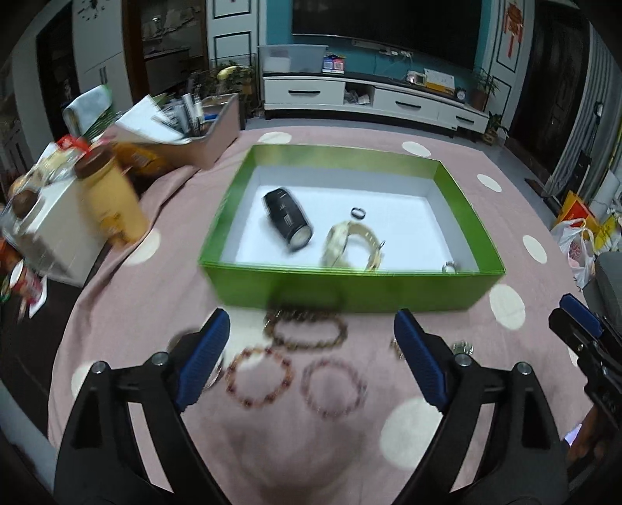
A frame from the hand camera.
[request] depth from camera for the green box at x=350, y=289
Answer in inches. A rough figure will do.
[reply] 7 inches
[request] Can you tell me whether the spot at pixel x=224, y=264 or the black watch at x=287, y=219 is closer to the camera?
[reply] the spot at pixel x=224, y=264
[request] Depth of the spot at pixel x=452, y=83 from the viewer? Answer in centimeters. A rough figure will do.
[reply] 157 centimeters
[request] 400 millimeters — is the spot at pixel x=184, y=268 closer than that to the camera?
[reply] yes
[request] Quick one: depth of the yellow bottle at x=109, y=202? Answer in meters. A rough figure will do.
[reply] 0.22 meters
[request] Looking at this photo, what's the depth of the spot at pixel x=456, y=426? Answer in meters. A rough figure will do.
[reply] 0.04 meters
